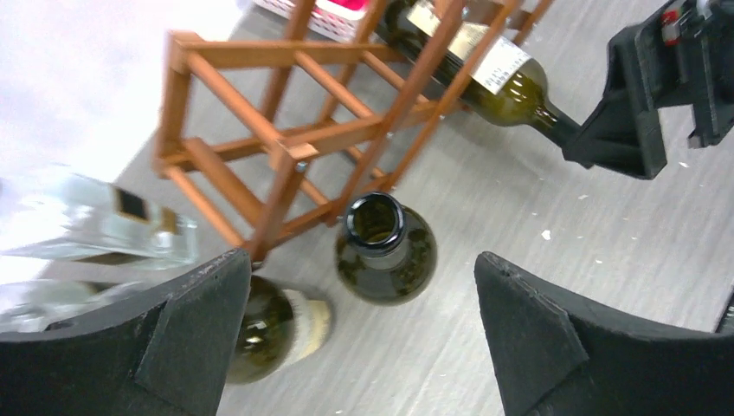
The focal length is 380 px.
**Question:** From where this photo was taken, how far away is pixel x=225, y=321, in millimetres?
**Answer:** 123 mm

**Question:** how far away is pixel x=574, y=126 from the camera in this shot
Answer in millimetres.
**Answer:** 365 mm

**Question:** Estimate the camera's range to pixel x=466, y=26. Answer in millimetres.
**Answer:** 367 mm

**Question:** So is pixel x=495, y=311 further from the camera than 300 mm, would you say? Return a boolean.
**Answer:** false

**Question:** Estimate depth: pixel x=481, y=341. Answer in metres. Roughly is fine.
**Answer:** 0.41 m

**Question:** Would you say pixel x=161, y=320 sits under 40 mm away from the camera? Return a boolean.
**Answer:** false

